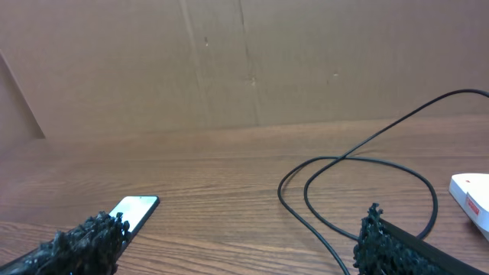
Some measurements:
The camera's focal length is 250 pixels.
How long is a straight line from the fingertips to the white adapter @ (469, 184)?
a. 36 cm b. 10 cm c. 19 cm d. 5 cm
a
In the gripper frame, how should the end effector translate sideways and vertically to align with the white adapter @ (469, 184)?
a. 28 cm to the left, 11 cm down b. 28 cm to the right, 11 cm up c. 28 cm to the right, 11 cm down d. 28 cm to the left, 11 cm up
c
